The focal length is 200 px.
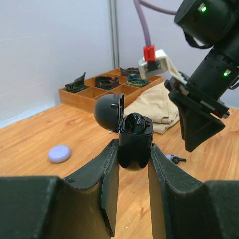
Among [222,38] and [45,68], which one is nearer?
[222,38]

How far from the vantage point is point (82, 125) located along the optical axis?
1.963ft

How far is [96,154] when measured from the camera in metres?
0.473

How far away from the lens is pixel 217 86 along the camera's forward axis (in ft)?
0.888

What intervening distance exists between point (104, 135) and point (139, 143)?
0.436m

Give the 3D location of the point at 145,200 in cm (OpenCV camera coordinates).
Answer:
(4.7, 14.5, 34.6)

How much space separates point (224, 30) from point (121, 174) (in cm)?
31.3

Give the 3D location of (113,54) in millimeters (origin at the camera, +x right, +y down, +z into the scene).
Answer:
(-27, -319, 955)

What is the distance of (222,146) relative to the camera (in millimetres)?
460

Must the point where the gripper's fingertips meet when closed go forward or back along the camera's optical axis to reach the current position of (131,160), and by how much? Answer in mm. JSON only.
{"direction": "back", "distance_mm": 35}

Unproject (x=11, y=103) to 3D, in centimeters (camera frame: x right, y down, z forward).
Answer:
(-34.3, -5.0, 64.5)

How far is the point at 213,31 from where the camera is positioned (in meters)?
0.237

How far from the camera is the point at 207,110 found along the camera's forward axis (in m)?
0.287

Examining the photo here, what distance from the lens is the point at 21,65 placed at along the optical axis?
2.100 feet

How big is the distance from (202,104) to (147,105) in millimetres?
355

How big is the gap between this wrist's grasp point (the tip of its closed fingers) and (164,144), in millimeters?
355

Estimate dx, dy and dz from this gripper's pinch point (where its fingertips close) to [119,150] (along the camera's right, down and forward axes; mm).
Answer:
(-11, -1, -31)

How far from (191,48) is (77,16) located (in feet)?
1.488

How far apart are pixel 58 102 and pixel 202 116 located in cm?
62.0

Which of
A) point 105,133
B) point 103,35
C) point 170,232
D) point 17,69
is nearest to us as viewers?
point 170,232

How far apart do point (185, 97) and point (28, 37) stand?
0.571 metres

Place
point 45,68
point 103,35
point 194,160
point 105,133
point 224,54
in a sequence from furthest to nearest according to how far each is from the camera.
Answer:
point 103,35, point 45,68, point 105,133, point 194,160, point 224,54

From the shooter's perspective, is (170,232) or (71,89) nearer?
(170,232)

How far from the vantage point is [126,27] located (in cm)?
87.6

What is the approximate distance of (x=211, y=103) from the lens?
10.80 inches

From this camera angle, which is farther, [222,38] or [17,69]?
[17,69]

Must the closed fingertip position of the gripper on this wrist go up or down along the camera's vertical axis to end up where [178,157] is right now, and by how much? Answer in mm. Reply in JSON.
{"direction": "down", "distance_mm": 67}
